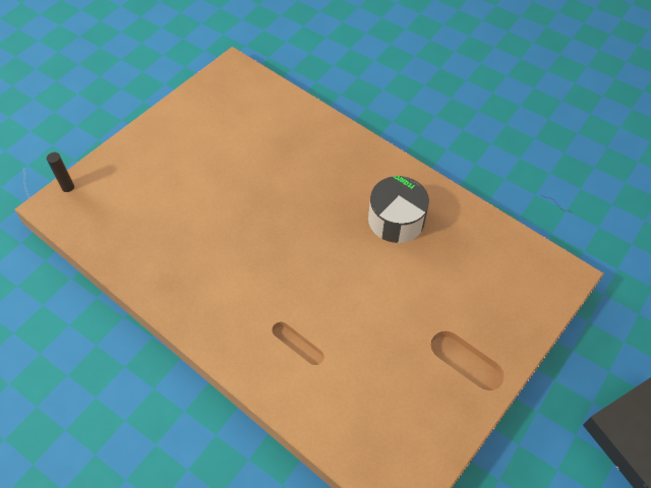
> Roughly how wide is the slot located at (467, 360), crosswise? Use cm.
1.1
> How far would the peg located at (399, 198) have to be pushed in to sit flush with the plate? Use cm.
1.3
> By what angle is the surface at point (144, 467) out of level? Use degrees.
0
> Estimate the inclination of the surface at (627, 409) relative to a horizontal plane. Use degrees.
0
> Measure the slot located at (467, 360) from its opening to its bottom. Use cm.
0.4
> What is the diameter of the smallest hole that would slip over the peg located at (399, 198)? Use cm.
2.1
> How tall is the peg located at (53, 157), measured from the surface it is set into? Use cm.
1.8
